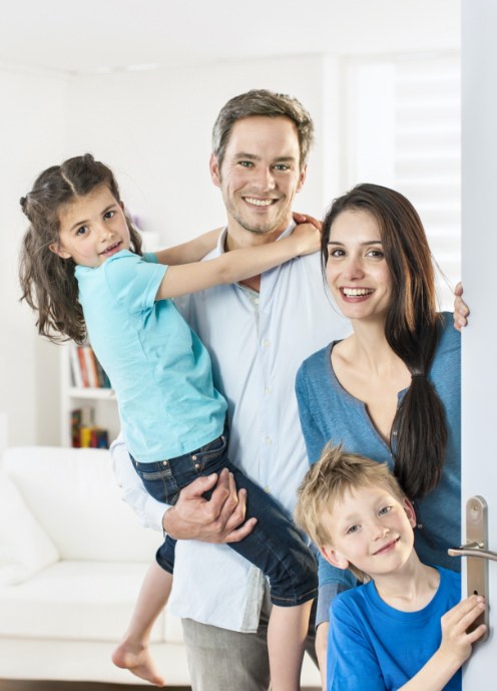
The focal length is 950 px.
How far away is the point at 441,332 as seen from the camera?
1631 mm

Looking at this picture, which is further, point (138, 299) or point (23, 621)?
point (23, 621)

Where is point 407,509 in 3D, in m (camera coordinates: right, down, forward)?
(0.27, 0.28, 1.60)

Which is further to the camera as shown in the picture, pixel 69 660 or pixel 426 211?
pixel 426 211

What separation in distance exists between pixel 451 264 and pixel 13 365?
2589mm

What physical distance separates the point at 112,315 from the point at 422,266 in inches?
25.6

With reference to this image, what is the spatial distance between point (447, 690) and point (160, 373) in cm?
80

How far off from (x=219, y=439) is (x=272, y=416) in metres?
0.12

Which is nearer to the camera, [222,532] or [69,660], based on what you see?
[222,532]

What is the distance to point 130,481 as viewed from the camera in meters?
2.08

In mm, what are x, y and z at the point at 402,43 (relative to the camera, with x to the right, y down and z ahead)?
(828, -1624, 5094)

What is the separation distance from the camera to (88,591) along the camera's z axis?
3.68 meters

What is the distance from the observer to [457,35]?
4.88 metres

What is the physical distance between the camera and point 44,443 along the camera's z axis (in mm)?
5781

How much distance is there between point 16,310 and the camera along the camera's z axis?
552 centimetres

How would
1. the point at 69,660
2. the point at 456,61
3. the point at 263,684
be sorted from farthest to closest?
the point at 456,61 > the point at 69,660 > the point at 263,684

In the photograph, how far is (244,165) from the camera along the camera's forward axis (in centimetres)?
192

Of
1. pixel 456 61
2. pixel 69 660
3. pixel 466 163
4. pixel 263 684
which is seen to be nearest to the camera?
pixel 466 163

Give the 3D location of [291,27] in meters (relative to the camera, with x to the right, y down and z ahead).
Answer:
(0.21, -1.59, 4.73)

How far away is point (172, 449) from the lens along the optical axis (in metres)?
1.92

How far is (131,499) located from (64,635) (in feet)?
5.80

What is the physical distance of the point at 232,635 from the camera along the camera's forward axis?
76.2 inches

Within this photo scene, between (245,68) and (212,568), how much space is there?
3.99 meters
